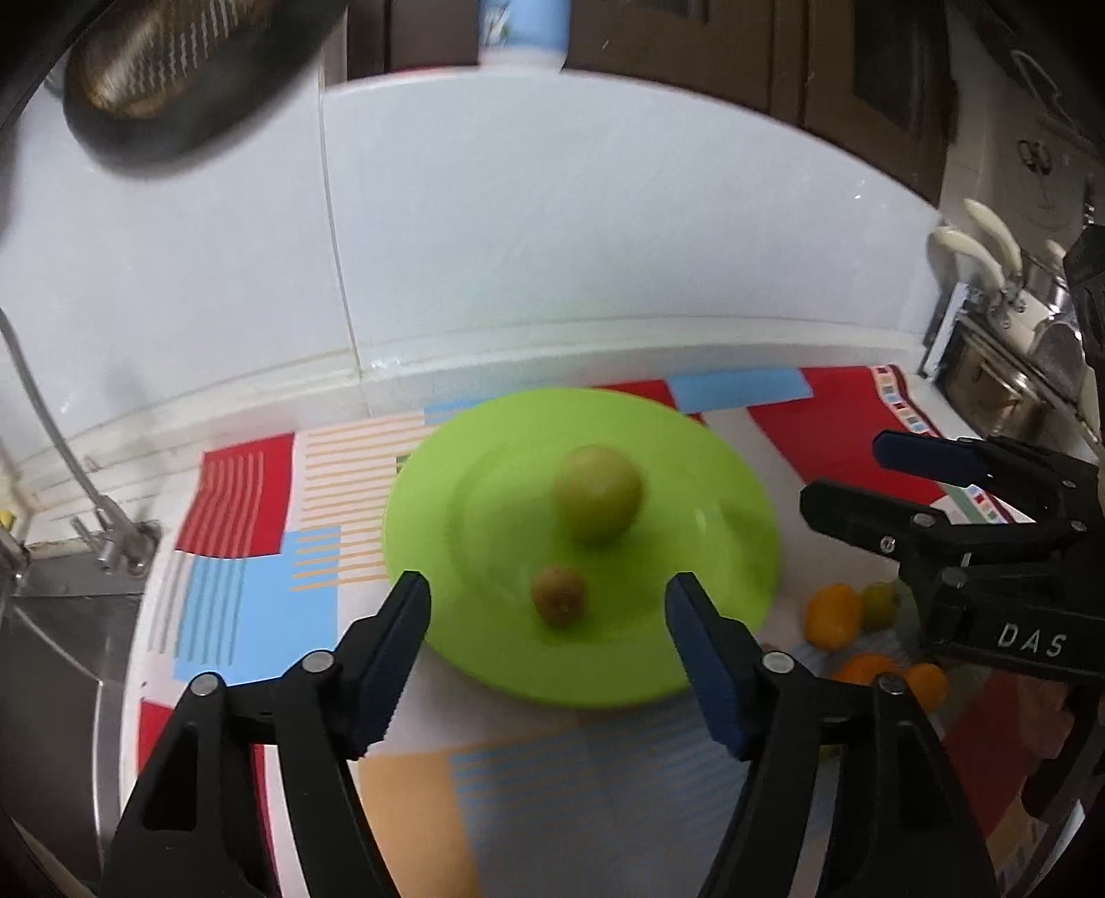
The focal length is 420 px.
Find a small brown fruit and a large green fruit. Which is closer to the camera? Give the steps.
Small brown fruit: pixel (558, 593), depth ≈ 17.9 cm
Large green fruit: pixel (598, 492), depth ≈ 20.8 cm
Comparison: 17.9 < 20.8
Closer: small brown fruit
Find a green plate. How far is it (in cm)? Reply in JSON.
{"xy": [719, 498], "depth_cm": 24.0}
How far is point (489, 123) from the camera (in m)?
0.189
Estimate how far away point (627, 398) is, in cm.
29.8
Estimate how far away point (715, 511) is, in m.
0.235
